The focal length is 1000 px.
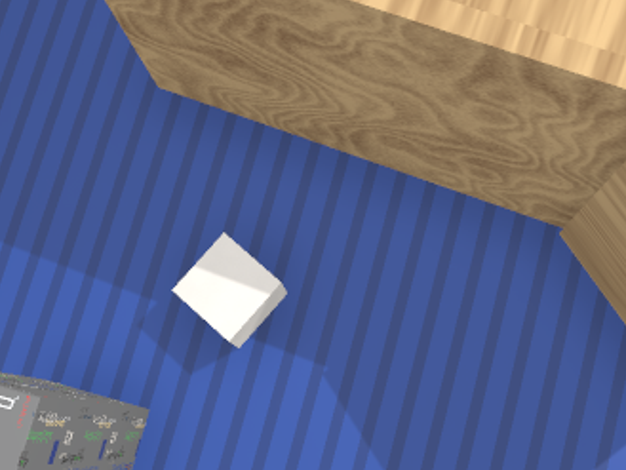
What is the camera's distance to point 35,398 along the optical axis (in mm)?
439

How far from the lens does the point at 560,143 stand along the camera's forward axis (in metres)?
0.512

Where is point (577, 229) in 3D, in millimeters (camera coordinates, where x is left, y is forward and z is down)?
(-163, 621, -4)

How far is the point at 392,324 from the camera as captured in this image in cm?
66.0

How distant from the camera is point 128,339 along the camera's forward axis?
0.668 meters

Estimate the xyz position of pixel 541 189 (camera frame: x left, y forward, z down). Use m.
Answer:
(-0.136, 0.600, -0.028)

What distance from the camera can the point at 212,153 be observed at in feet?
2.264

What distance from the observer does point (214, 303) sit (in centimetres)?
62.1

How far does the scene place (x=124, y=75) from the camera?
70.5 centimetres

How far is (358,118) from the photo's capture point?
0.599m

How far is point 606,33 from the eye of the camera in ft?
1.395
